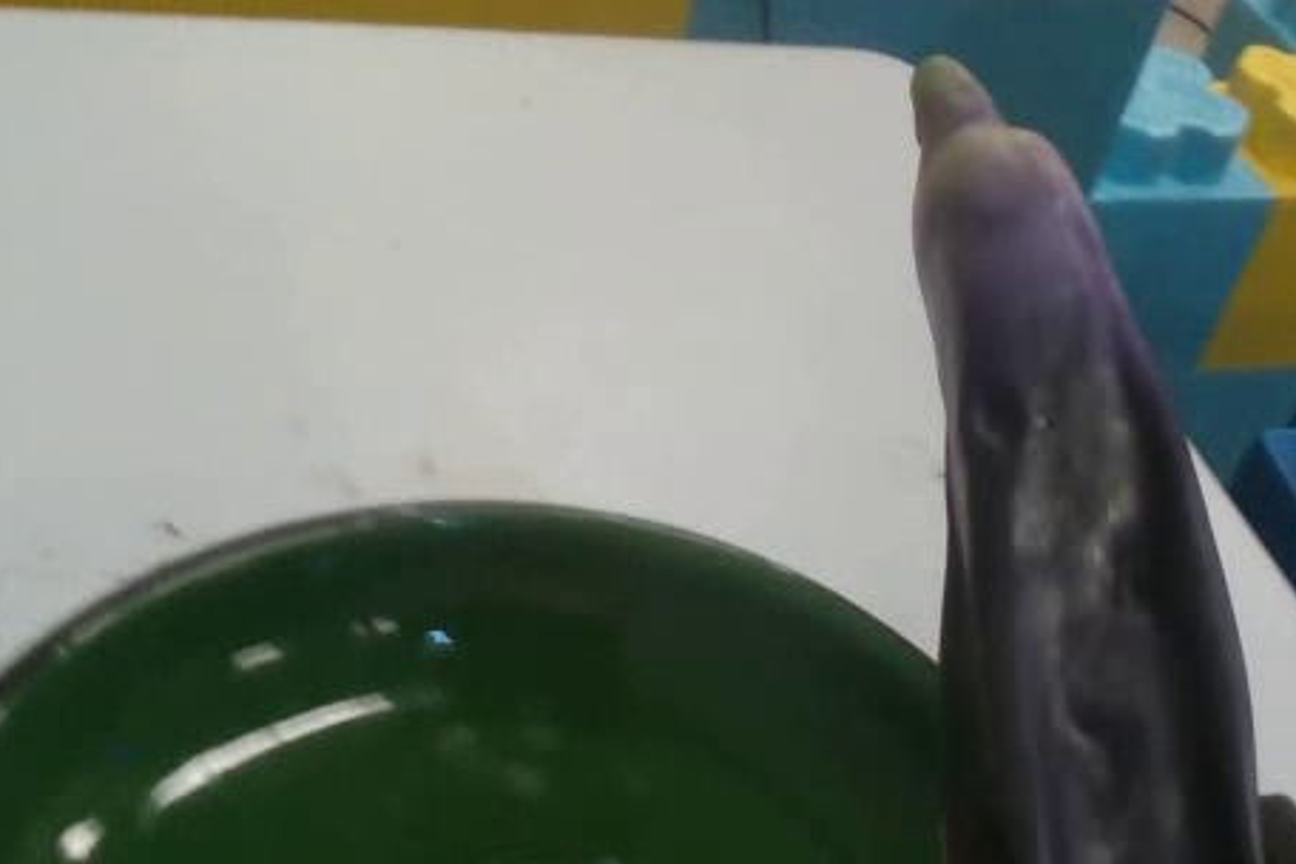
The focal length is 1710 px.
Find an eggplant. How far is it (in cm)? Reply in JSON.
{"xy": [1104, 800], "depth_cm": 16.7}
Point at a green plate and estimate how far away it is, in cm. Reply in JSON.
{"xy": [333, 854], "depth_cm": 34.1}
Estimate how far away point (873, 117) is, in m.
0.614
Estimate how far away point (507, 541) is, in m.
0.377
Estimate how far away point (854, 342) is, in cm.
51.6
